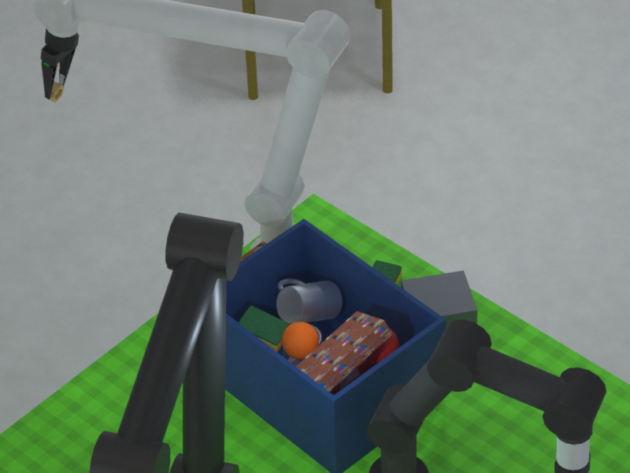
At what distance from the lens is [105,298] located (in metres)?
5.968

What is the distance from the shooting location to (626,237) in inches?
238.98

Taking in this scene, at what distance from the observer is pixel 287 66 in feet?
21.696

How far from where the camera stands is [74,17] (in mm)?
4609

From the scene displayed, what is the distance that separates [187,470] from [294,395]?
0.294 meters

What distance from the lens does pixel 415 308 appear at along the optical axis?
4508mm

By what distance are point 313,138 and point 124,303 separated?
78.7 centimetres

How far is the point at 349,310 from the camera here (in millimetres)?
4711

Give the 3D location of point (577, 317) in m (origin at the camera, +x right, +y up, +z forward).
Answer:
(0.667, -0.205, 5.869)

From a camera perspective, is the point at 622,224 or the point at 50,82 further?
the point at 622,224

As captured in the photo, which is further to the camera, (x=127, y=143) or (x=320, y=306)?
(x=127, y=143)

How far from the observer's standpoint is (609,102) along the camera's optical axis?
645.8 cm

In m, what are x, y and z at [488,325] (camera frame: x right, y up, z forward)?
(0.357, -0.182, 4.753)

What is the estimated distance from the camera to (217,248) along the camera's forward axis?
13.022 ft

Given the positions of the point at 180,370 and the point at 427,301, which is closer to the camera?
the point at 180,370

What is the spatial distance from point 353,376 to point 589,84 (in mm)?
2226

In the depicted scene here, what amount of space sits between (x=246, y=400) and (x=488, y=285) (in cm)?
149.3
